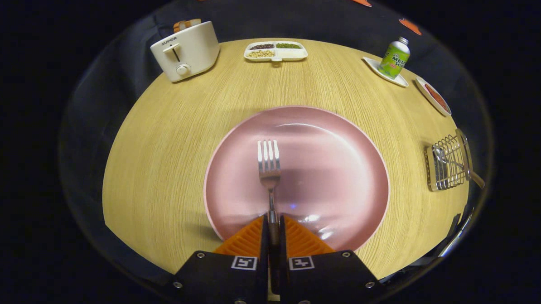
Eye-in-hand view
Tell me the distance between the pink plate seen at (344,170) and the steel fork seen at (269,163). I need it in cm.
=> ~9.3 cm
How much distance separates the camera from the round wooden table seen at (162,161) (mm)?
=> ~194 mm
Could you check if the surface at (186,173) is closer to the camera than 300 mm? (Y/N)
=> Y
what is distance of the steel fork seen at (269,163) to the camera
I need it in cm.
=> ~17.3 cm
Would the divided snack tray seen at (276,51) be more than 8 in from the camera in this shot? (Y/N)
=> Y
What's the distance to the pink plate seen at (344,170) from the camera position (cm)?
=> ~16.6 cm
